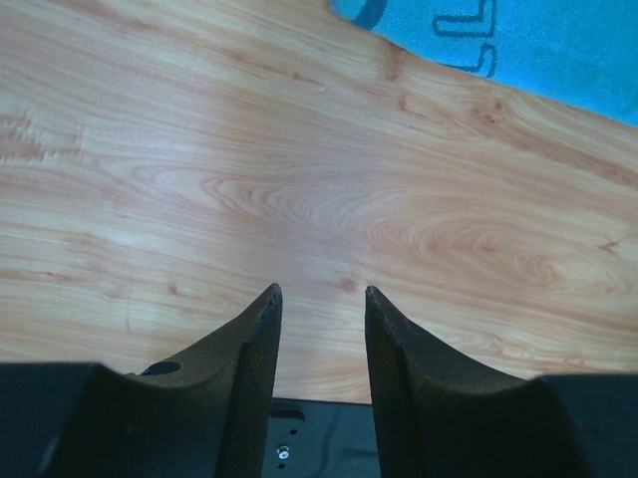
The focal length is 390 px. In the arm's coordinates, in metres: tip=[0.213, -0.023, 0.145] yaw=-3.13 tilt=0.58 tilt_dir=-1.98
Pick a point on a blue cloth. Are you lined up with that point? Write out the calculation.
Blue cloth: pixel (568, 52)
Spot straight below the gripper: (275, 207)
Error right in the picture ≈ 0.213 m
Error up in the picture ≈ 0.106 m
Picture right, in the arm's axes = (cos(yaw), sin(yaw)) = (cos(-3.13), sin(-3.13)) = (-1.000, -0.012)
Picture up, in the arm's axes = (-sin(yaw), cos(yaw)) = (0.012, -1.000)
Move = error right · picture right + error up · picture up = 0.213 · (-1.000, -0.012) + 0.106 · (0.012, -1.000) = (-0.212, -0.109) m
Goal = tip + move = (0.213, -0.023) + (-0.212, -0.109) = (0.001, -0.132) m
Length of the move = √((-0.212)² + (-0.109)²) = 0.238 m
Lined up (within 0.02 m)? 0.238 ≥ 0.02, so no
